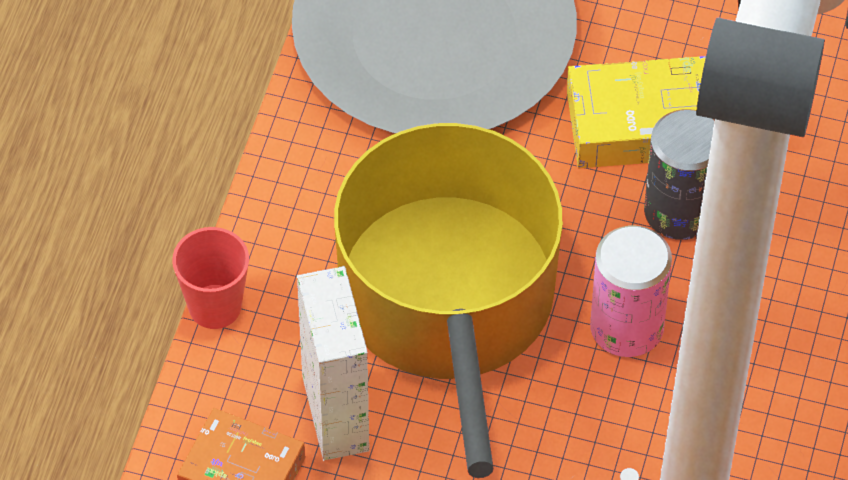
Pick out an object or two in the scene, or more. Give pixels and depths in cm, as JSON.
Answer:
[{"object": "pot", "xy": [450, 258], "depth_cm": 314.8}, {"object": "cup", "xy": [212, 275], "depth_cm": 312.2}]

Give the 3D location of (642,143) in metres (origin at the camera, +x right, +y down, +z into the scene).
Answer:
(0.200, -0.088, 3.181)

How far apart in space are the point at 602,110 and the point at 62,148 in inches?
43.18

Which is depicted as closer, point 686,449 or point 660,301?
point 686,449

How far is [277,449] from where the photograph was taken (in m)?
3.011

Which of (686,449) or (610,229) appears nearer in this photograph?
(686,449)

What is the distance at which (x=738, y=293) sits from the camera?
250.2 cm

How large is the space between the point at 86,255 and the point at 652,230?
1166 mm

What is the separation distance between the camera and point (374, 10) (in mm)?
3299

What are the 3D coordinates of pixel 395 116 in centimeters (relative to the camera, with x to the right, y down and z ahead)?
(-2.6, -11.4, 321.9)

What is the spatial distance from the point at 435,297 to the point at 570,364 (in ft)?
0.452

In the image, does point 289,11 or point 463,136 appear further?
point 289,11

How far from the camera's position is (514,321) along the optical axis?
9.955ft

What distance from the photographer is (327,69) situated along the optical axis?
3246 mm

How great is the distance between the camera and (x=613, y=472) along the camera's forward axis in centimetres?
303.4

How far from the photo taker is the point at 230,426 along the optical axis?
302.3 centimetres

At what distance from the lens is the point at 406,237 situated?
124.42 inches

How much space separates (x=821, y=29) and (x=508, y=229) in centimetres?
37.8
